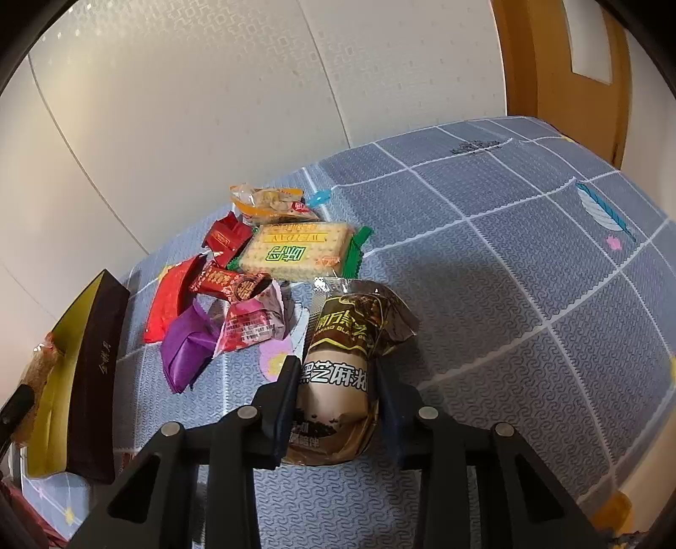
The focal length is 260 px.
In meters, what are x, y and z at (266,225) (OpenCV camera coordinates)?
(-0.062, -0.063, 0.221)

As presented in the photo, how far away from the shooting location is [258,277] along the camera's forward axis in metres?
0.197

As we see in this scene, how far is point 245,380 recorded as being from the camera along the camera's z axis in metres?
0.157

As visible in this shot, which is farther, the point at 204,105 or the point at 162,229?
the point at 162,229

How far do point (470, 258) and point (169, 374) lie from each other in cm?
23.2

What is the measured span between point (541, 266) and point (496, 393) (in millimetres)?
99

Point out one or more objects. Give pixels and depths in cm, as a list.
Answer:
- pink candy wrapper (252,327): 15.5 cm
- brown sesame-paste pouch (342,371): 10.3 cm

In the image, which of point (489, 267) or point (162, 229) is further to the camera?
point (162, 229)

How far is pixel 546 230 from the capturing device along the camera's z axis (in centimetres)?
15.4

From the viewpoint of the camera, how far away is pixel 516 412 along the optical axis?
0.324ft

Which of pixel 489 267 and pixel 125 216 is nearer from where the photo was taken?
pixel 489 267

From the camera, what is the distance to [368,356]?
11.3cm

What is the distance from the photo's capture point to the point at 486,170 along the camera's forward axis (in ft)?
0.711

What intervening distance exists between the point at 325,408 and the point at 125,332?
0.941 ft

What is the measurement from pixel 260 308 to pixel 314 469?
102 mm

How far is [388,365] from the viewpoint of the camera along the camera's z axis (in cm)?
11.0

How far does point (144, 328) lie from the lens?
22.2 cm

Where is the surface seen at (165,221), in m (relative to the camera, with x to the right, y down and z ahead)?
(-0.280, -0.123, 0.349)
